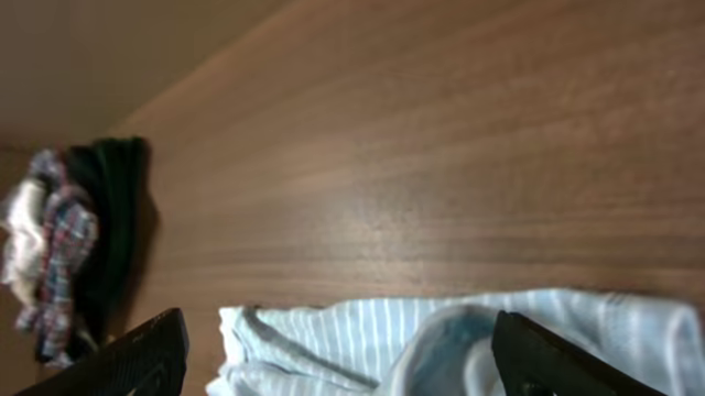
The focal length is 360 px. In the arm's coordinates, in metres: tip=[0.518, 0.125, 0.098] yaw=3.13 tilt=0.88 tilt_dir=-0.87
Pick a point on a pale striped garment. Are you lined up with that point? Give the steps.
Pale striped garment: pixel (334, 351)
Going straight down, the gripper lands at: (483, 300)
Gap right in the picture ≈ -0.100 m
Gap up in the picture ≈ -0.038 m
Picture right, in the arm's axes = (cos(yaw), sin(yaw)) = (cos(3.13), sin(3.13)) = (-1.000, 0.012)
Picture up, in the arm's axes = (-sin(yaw), cos(yaw)) = (-0.012, -1.000)
Move = gap right · picture right + gap up · picture up = -0.100 · (-1.000, 0.012) + (-0.038) · (-0.012, -1.000) = (0.100, 0.037) m
New position = tip + move = (0.518, 0.125) + (0.100, 0.037) = (0.618, 0.162) m
Distance to move = √(0.100² + 0.037²) = 0.107 m
Lined up (within 0.02 m)? 0.107 ≥ 0.02, so no
